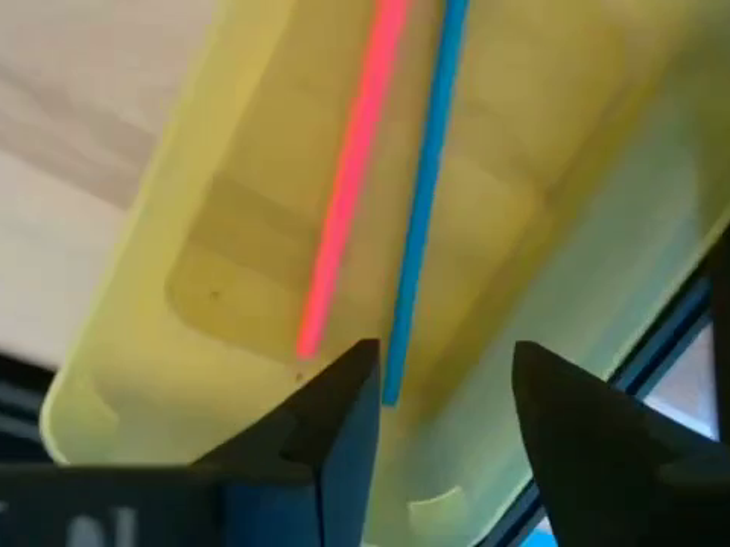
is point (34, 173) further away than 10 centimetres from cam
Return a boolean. true
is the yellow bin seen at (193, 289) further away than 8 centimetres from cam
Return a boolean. true
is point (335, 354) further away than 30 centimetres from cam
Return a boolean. false
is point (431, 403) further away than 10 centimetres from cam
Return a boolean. true
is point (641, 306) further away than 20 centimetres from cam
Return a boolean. false
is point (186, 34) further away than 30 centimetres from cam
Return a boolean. false
